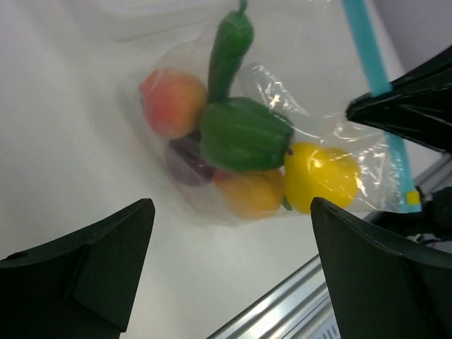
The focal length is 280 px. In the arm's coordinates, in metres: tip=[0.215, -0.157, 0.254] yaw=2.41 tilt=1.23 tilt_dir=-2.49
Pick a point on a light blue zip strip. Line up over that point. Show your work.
Light blue zip strip: pixel (360, 22)
Going straight down, the gripper lands at: (149, 236)
Error right in the picture ~ 0.075 m
Error up in the picture ~ 0.121 m
Picture right, in the arm's axes = (cos(yaw), sin(yaw)) = (cos(2.41), sin(2.41)) = (-0.744, 0.668)
Picture up, in the arm's axes = (-sin(yaw), cos(yaw)) = (-0.668, -0.744)
Move = error right * picture right + error up * picture up = 0.075 * (-0.744, 0.668) + 0.121 * (-0.668, -0.744) = (-0.137, -0.040) m
Goal = tip + move = (0.215, -0.157) + (-0.137, -0.040) = (0.078, -0.197) m
Length of the move = sqrt((-0.137)**2 + (-0.040)**2) = 0.143 m
Already lined up (within 0.02 m)? 0.143 >= 0.02, so no
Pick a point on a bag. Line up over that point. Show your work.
Bag: pixel (253, 137)
Going straight down, the gripper lands at: (149, 236)
Error right in the picture ~ 0.059 m
Error up in the picture ~ 0.081 m
Picture right, in the arm's axes = (cos(yaw), sin(yaw)) = (cos(2.41), sin(2.41)) = (-0.744, 0.668)
Picture up, in the arm's axes = (-sin(yaw), cos(yaw)) = (-0.668, -0.744)
Move = error right * picture right + error up * picture up = 0.059 * (-0.744, 0.668) + 0.081 * (-0.668, -0.744) = (-0.098, -0.021) m
Goal = tip + move = (0.215, -0.157) + (-0.098, -0.021) = (0.117, -0.178) m
Length of the move = sqrt((-0.098)**2 + (-0.021)**2) = 0.100 m
Already lined up (within 0.02 m)? 0.100 >= 0.02, so no
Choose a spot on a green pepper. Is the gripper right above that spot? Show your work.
Green pepper: pixel (234, 38)
Going straight down, the gripper lands at: (149, 236)
Error right in the picture ~ 0.022 m
Error up in the picture ~ 0.154 m
Picture right, in the arm's axes = (cos(yaw), sin(yaw)) = (cos(2.41), sin(2.41)) = (-0.744, 0.668)
Picture up, in the arm's axes = (-sin(yaw), cos(yaw)) = (-0.668, -0.744)
Move = error right * picture right + error up * picture up = 0.022 * (-0.744, 0.668) + 0.154 * (-0.668, -0.744) = (-0.119, -0.100) m
Goal = tip + move = (0.215, -0.157) + (-0.119, -0.100) = (0.096, -0.257) m
Length of the move = sqrt((-0.119)**2 + (-0.100)**2) = 0.155 m
Lined up (within 0.02 m)? 0.155 >= 0.02, so no
